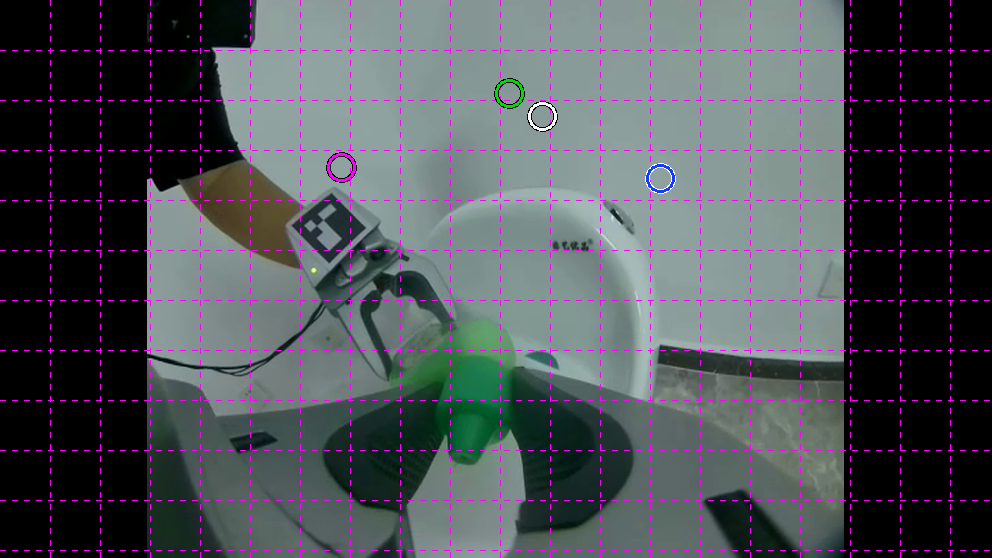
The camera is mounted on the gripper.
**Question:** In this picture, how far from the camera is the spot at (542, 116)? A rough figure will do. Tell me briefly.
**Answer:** Approximately 44 centimetres.

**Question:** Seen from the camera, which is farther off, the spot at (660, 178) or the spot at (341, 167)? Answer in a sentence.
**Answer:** The spot at (341, 167) is farther.

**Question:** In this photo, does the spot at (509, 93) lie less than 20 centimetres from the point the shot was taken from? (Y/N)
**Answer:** N.

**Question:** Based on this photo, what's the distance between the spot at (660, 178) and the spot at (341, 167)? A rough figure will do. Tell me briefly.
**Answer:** About 103 centimetres apart.

